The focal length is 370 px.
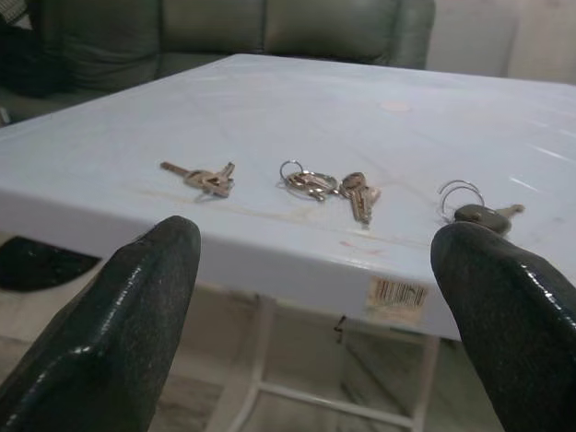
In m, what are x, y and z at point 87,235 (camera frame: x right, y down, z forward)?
(-0.131, 0.013, 0.246)

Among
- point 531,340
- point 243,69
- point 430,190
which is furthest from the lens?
point 243,69

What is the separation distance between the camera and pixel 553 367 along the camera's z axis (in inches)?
2.39

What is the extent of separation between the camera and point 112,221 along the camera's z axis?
0.781 feet

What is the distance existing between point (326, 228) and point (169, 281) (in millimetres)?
169

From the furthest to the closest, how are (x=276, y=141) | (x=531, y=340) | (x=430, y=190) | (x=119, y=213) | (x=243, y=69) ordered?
(x=243, y=69)
(x=276, y=141)
(x=430, y=190)
(x=119, y=213)
(x=531, y=340)

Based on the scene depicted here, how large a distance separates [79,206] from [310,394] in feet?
2.601

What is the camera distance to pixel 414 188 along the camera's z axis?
0.295m

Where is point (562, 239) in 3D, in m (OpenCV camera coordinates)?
(0.179, 0.015, 0.247)

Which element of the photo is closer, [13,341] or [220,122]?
[220,122]

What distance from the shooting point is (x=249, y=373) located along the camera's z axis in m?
0.953

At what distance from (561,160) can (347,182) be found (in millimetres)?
249

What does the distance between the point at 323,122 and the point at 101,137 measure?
237 millimetres

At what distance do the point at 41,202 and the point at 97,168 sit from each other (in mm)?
51

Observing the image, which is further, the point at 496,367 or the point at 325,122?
the point at 325,122

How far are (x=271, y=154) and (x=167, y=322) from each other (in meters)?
0.270

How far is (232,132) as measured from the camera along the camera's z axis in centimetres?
38.5

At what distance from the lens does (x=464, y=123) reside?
0.476 m

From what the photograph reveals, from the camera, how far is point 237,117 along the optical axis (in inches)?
17.09

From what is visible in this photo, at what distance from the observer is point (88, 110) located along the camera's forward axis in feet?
1.362

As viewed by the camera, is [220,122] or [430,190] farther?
[220,122]

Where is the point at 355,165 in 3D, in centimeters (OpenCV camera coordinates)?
(5.8, -4.4, 32.8)

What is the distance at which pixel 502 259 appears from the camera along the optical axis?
75 millimetres
